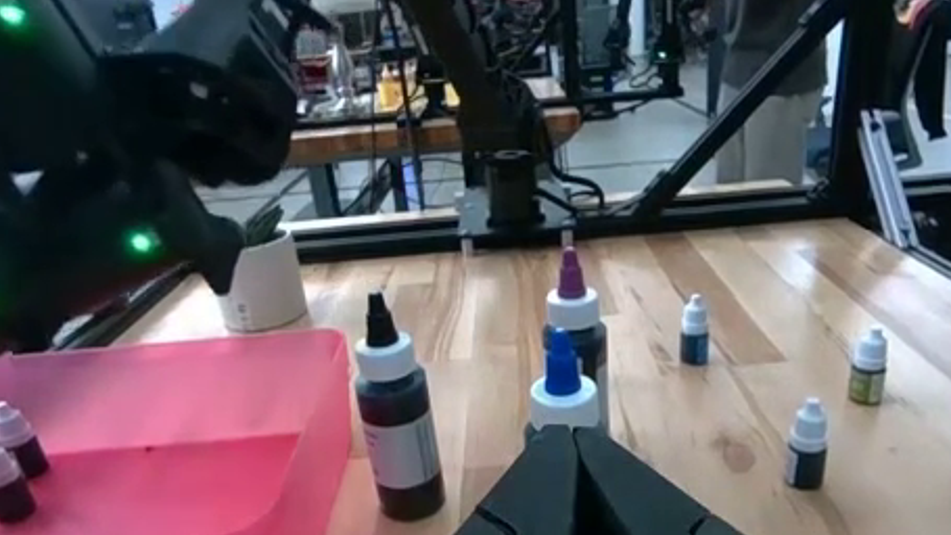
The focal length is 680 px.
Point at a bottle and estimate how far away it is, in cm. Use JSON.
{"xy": [391, 389], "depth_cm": 32.1}
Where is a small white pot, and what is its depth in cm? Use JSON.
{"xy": [266, 299], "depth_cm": 58.8}
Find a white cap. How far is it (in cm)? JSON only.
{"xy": [697, 310], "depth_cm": 46.2}
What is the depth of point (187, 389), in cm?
42.1
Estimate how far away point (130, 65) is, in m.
0.26
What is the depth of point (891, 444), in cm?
37.4
